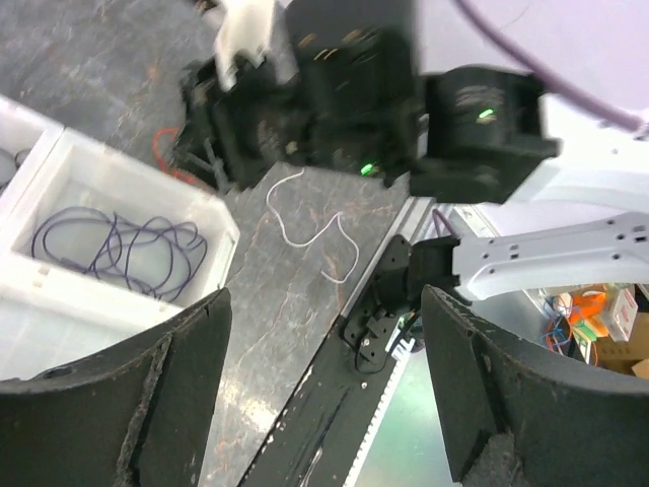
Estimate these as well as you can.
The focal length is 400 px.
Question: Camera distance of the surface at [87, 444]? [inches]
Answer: The camera is 2.4 inches from the surface at [87, 444].

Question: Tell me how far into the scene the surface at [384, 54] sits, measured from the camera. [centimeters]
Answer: 18.5 centimeters, roughly.

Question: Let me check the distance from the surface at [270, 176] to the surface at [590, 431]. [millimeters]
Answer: About 493 millimeters apart.

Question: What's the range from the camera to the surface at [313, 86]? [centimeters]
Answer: Depth: 20.5 centimeters.

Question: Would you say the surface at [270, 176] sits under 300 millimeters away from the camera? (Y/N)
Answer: N

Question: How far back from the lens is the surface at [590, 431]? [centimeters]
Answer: It's 5.4 centimeters away.

